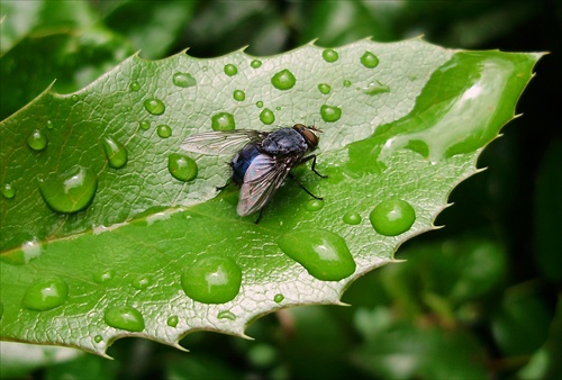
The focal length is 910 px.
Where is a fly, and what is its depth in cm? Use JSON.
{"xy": [260, 160], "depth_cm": 10.0}
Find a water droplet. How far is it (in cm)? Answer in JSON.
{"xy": [319, 253], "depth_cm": 8.7}
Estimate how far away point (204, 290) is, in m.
0.086
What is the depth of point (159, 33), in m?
0.118
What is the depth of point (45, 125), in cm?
9.1
